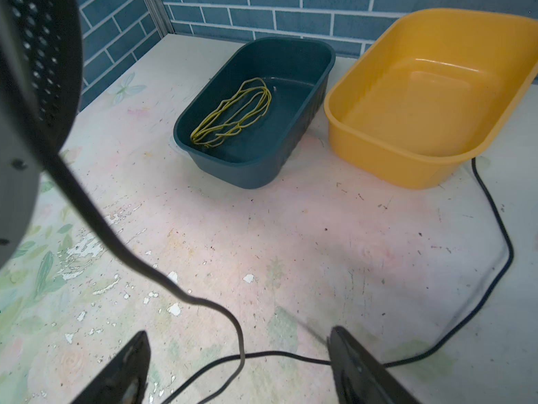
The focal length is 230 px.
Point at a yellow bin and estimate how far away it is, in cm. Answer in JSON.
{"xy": [424, 100], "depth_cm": 32.7}
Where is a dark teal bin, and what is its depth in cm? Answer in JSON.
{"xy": [294, 62], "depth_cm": 38.7}
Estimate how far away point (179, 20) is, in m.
0.651
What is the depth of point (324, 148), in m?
0.333
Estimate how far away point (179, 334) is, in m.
0.259
